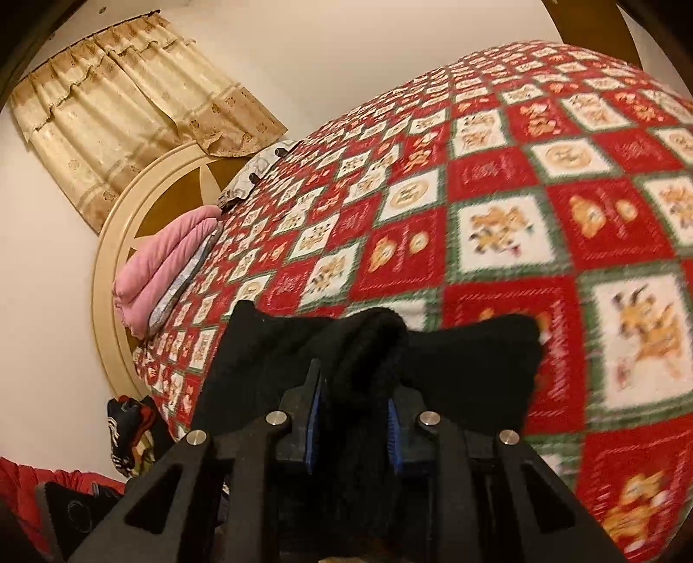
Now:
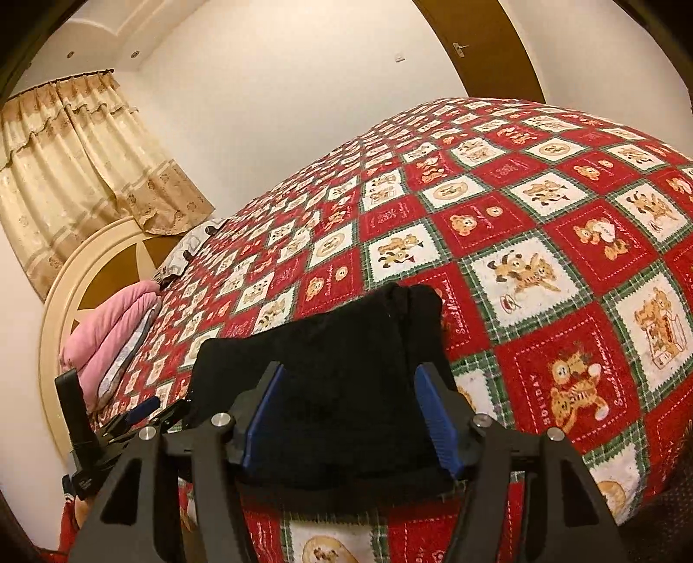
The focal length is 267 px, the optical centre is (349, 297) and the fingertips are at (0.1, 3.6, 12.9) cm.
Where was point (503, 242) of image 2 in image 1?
[637, 267]
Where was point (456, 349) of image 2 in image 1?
[540, 420]
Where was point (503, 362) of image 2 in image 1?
[587, 457]
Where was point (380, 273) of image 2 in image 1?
[470, 260]
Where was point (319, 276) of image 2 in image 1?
[390, 238]
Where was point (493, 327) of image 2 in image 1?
[594, 404]
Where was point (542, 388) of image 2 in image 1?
[607, 503]
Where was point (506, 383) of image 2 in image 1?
[578, 484]
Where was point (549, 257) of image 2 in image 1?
[681, 319]
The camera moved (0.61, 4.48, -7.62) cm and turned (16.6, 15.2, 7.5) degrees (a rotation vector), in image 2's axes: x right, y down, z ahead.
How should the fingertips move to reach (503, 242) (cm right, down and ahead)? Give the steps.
In image 1: (637, 267)
Lens distortion: too large to triangulate
Estimated depth ≈ 21.7 cm
Right of the camera ≈ 14.6 cm
Down from the camera ≈ -5.2 cm
Offset = (right, down, depth) - fingertips = (14.6, -5.2, 21.7) - (0.1, 3.6, 12.9) = (14.5, -8.8, 8.8) cm
Between the fingers? no
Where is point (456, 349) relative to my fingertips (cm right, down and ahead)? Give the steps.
In image 1: (540, 420)
Lens distortion: too large to triangulate
Estimated depth ≈ 18.2 cm
Right of the camera ≈ 7.9 cm
Down from the camera ≈ 3.8 cm
Offset = (right, down, depth) - fingertips = (7.9, 3.8, 18.2) - (0.1, 3.6, 12.9) = (7.8, 0.2, 5.3) cm
Between the fingers? no
